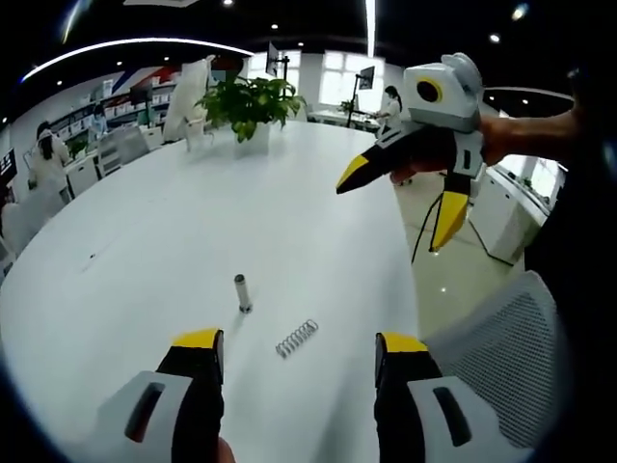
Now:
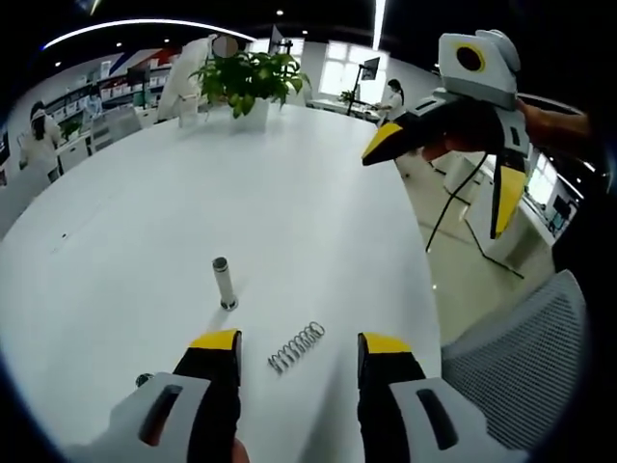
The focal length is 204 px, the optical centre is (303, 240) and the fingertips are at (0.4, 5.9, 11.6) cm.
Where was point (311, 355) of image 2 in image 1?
[308, 344]
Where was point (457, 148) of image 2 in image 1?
[421, 169]
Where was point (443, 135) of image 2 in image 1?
[409, 160]
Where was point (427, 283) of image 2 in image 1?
[411, 287]
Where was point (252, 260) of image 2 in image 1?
[262, 274]
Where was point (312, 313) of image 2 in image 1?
[314, 312]
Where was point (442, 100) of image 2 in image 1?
[405, 131]
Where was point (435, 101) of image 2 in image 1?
[399, 132]
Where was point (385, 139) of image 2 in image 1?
[354, 171]
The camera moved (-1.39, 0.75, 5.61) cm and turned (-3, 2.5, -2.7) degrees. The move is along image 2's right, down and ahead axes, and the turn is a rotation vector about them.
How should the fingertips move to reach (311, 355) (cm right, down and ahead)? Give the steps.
In image 1: (308, 344)
Lens distortion: significant, but it mostly cancels in the depth
Without the rotation = (308, 344) rotated by (3, -2.5, 2.7) degrees = (295, 331)
Disparity in y = 331 - 355 = -24 px
Pixels from centre = 331 - 240 = 91 px
Depth = (focal length * move down - pixels from centre * move ahead) / disparity = (204 * 0.75 - 91 * 5.61) / (-24) = (153 - 510.51) / (-24) = -357.51 / (-24) = 14.9 cm
Right of the camera: about 0.7 cm
Down from the camera: about 9.4 cm
From the fingertips = (right, down, depth) - fingertips = (0.7, 9.4, 14.9) - (0.4, 5.9, 11.6) = (0.3, 3.5, 3.3) cm
Would the fingertips close on that exact spot? no
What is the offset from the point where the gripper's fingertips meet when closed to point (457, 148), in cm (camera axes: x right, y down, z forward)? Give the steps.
In image 1: (421, 169)
Lens distortion: too large to triangulate
Estimated depth: about 14.1 cm
Right of the camera: about 15.0 cm
Down from the camera: about -9.0 cm
From the fingertips = (right, down, depth) - fingertips = (15.0, -9.0, 14.1) - (0.4, 5.9, 11.6) = (14.6, -14.9, 2.5) cm
Would the fingertips close on that exact spot? no
